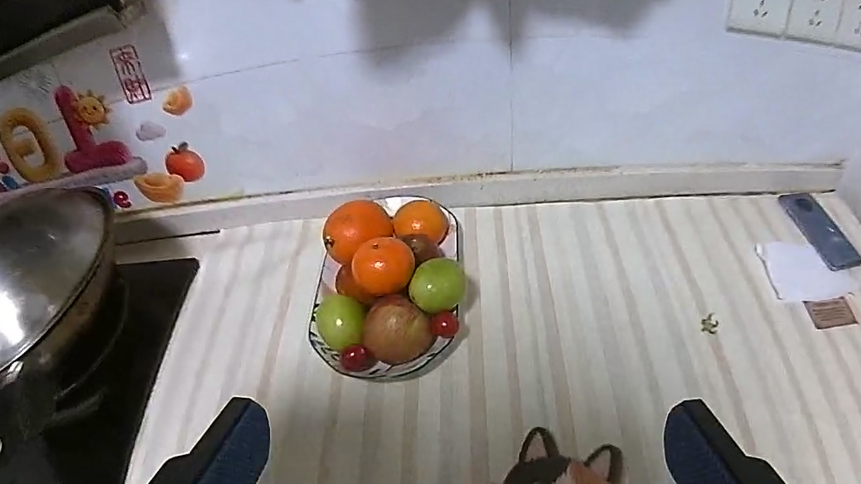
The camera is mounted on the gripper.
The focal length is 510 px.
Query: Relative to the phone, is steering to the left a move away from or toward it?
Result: away from
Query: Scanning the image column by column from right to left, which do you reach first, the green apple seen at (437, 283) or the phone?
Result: the phone
